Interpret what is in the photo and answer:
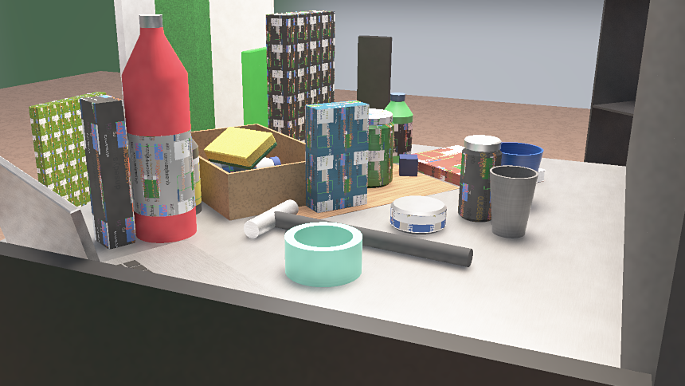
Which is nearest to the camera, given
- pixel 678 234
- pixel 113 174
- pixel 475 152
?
pixel 678 234

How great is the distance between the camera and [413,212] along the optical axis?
0.991 m

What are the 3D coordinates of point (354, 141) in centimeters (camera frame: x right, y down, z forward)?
(2.0, -8.2, 107.9)

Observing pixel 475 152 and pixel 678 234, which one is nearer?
pixel 678 234

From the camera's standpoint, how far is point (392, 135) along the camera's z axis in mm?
1199

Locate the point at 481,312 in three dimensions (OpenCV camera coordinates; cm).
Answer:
(15.9, 13.6, 77.2)

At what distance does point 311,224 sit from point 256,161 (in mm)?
259

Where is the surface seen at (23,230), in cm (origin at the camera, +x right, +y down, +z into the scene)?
(-31.8, 3.7, 67.1)

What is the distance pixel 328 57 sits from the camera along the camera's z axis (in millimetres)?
1506

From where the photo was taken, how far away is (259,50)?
2.697 meters

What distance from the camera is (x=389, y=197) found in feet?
3.815

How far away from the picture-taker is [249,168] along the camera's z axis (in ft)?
3.650

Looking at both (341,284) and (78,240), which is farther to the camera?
(341,284)

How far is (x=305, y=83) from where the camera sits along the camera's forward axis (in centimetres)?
143.4

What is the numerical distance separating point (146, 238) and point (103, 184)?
104 mm

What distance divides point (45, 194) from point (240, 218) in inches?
20.53

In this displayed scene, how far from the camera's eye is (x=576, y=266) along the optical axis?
89.6 cm

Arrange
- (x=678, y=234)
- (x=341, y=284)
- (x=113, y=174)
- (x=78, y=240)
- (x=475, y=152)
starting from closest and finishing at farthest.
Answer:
(x=678, y=234)
(x=78, y=240)
(x=341, y=284)
(x=113, y=174)
(x=475, y=152)

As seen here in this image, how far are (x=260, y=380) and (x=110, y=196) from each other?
0.536 metres

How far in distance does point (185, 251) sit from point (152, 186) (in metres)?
0.107

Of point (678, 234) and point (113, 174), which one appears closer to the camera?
point (678, 234)

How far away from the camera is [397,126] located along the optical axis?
1.351m

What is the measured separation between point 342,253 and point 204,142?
58.0 centimetres
